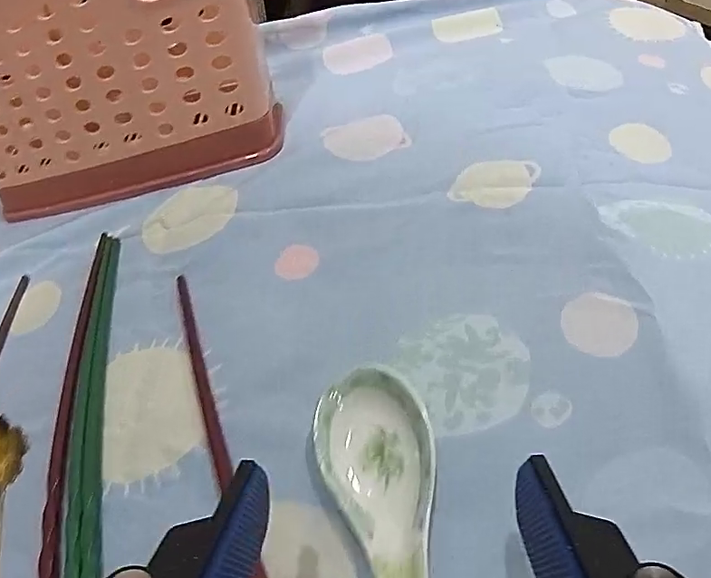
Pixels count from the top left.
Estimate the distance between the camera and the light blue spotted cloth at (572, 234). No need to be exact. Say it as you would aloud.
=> twenty-three centimetres
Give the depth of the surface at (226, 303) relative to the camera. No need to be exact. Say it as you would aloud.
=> twenty-three centimetres
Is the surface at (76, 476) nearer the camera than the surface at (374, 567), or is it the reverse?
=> the surface at (374, 567)
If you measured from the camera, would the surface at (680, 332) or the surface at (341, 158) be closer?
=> the surface at (680, 332)
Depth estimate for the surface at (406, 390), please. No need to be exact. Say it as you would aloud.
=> seventeen centimetres
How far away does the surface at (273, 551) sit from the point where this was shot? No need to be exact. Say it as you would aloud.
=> sixteen centimetres
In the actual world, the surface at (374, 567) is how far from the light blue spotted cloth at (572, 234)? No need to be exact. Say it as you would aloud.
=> sixteen centimetres
